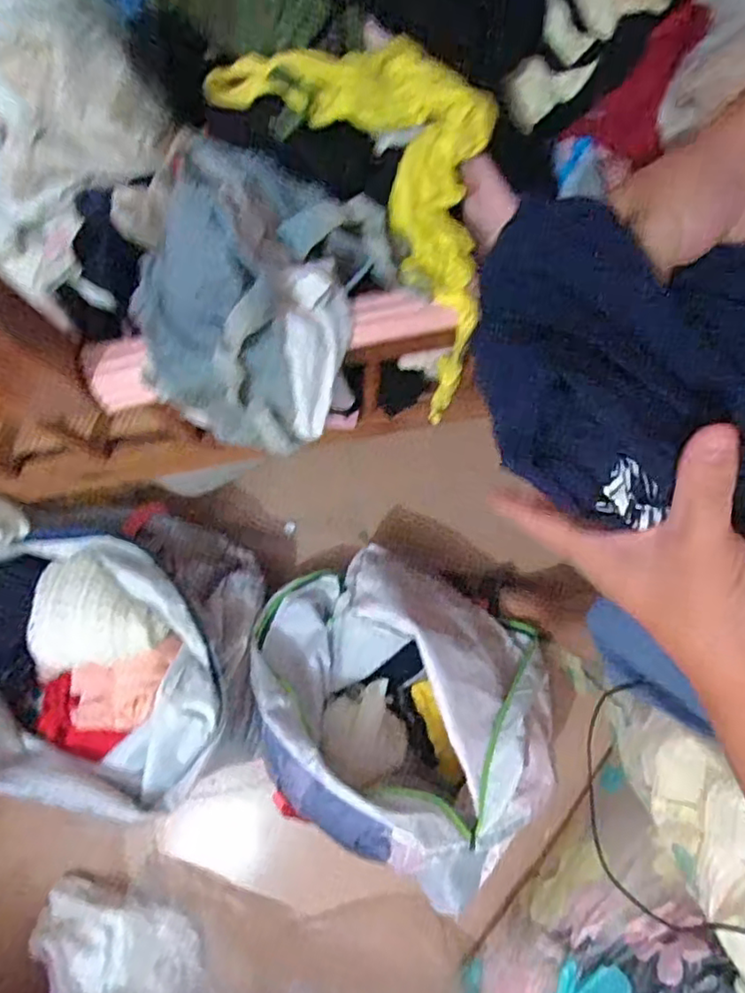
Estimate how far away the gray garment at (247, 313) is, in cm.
51.4
